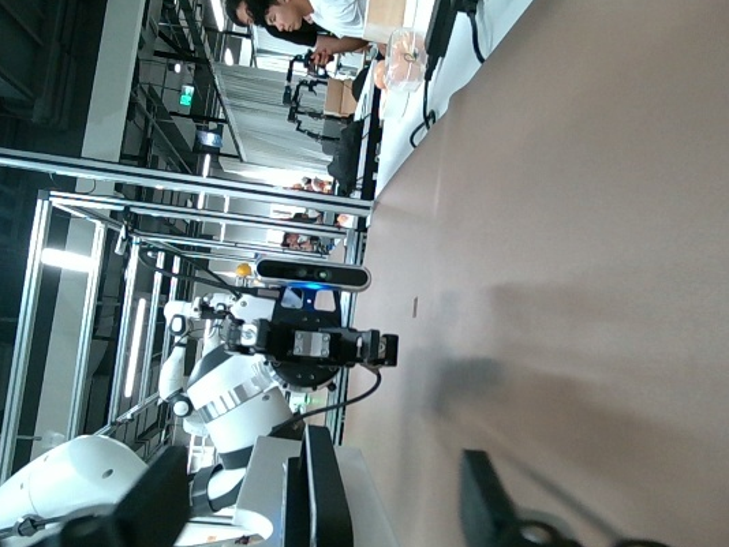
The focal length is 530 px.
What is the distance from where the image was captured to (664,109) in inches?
10.55

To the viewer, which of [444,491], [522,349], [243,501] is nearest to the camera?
[243,501]

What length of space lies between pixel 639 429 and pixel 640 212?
0.111m

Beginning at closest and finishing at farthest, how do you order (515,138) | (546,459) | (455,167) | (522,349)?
(546,459), (522,349), (515,138), (455,167)

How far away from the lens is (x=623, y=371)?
0.901 feet

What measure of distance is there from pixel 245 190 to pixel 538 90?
104.4 cm

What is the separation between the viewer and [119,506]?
4.65 inches

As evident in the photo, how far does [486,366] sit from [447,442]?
125 millimetres

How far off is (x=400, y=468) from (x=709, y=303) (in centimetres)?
57.1

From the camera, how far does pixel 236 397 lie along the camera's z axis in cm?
54.6

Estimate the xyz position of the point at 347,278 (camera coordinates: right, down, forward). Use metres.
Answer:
(-0.016, 0.005, 0.490)

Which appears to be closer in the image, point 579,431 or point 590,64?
point 579,431

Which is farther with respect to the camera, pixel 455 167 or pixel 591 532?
pixel 455 167

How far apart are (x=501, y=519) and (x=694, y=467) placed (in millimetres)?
152

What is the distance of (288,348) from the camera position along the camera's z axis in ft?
1.467

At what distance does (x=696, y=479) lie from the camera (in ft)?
0.711

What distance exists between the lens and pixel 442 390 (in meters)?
0.584

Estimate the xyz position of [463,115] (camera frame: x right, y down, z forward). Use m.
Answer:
(0.121, -0.193, 0.644)

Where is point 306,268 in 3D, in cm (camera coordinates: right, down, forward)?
(-5.3, -0.5, 48.0)

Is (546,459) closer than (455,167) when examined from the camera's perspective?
Yes

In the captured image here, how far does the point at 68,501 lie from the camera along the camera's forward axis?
610 mm

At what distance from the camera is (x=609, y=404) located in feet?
0.929

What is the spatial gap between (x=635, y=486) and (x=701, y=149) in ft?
0.532
